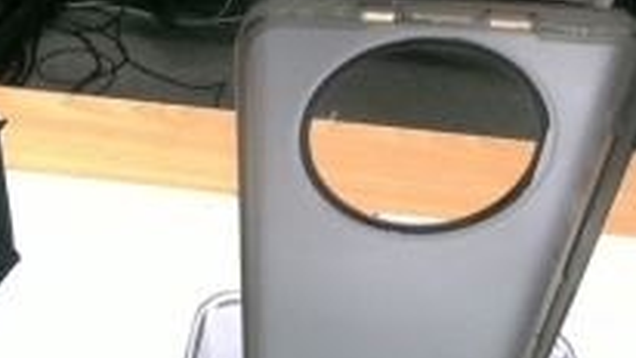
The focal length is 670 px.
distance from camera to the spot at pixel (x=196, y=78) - 1692mm
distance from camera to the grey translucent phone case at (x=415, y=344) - 186mm
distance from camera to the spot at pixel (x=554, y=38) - 122mm
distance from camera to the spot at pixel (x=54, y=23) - 1859mm
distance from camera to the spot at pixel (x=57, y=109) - 405mm
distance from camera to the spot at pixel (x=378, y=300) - 177mm
